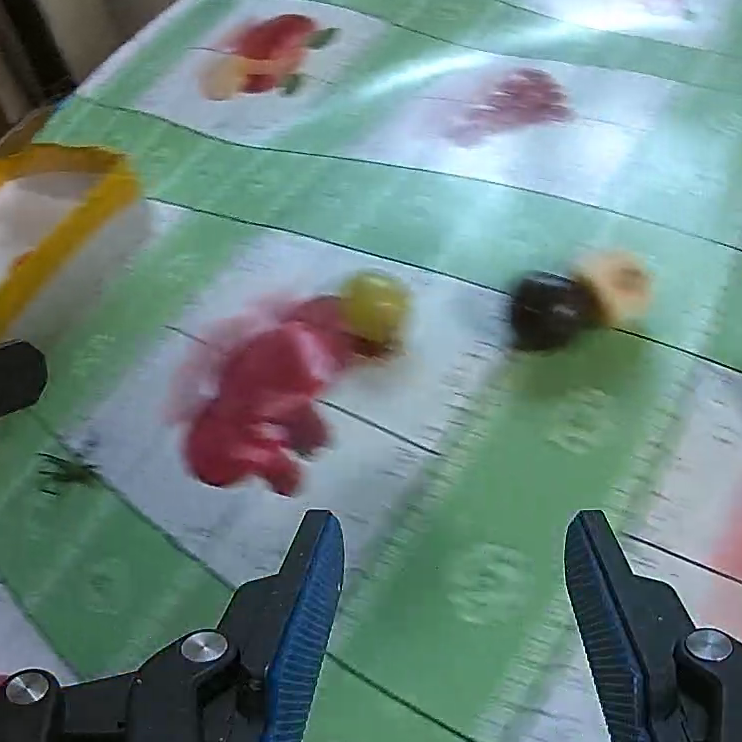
The width of the dark fruit at pixel (552, 309) is 0.029 meters.
